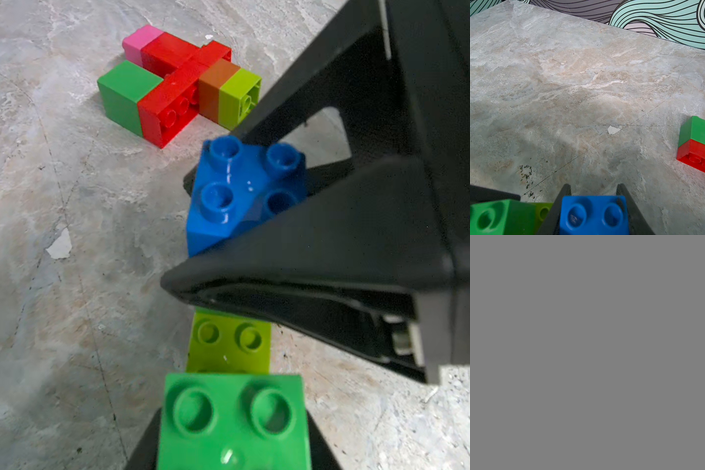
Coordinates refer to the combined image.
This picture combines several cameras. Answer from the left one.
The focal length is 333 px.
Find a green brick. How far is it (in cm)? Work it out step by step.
Pixel: (232, 444)
Edge pixels: (158, 446), (309, 446)
Span in the image = 309 - 158 = 151 px
Physical span ≈ 3.1 cm
Distance = focal length · physical span / span in the image = 333 · 3.1 / 151 = 6.8 cm
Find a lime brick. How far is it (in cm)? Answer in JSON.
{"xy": [229, 339], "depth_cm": 11.5}
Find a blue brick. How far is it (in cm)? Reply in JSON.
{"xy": [243, 189], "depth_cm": 9.1}
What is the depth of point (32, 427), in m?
0.16
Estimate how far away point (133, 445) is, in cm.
16.0
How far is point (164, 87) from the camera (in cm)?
24.8
